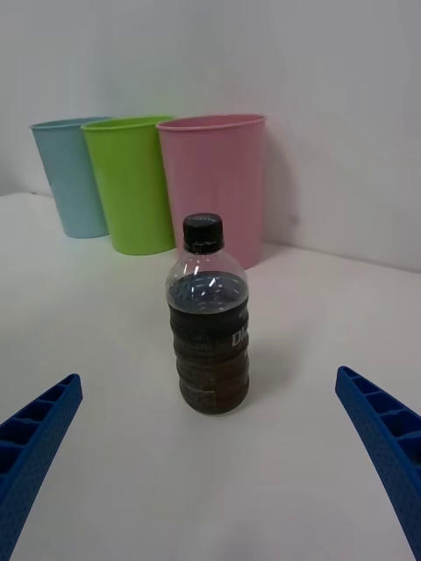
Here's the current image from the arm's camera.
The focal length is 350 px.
- How about the bottle at (208, 324), does it exceed 200 mm across?
- no
- what is distance of the bottle at (208, 324) to the camera
Tell me briefly.
- I'd estimate 267 mm.
